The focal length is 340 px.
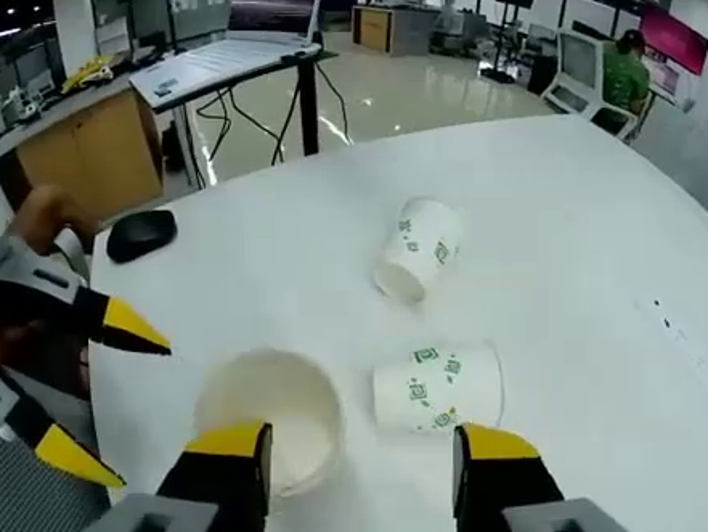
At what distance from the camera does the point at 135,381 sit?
0.24 meters

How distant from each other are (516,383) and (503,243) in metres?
0.18

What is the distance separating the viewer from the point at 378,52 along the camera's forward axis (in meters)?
4.01

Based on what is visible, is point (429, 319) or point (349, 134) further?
point (349, 134)

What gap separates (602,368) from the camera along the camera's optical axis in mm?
255

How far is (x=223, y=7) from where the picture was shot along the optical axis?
3.96 metres

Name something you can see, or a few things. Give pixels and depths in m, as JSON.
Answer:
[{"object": "dark computer mouse", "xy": [140, 233], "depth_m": 0.345}, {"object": "table", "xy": [615, 333], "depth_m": 0.281}]

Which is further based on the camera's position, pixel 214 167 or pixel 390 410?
pixel 214 167

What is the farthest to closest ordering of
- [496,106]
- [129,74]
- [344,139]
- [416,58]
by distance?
[416,58], [496,106], [344,139], [129,74]

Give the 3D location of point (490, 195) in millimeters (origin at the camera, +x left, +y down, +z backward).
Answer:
(-190, -98, -438)

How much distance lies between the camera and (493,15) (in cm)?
371.5

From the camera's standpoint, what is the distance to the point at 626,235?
396mm

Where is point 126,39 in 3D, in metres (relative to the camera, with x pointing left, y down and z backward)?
(3.632, -3.560, -3.512)

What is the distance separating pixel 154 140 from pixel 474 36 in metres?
4.53

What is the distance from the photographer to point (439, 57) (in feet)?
13.47

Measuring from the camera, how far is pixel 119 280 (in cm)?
32.3

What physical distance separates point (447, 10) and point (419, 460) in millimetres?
5257

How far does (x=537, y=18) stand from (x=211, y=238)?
17.821 feet
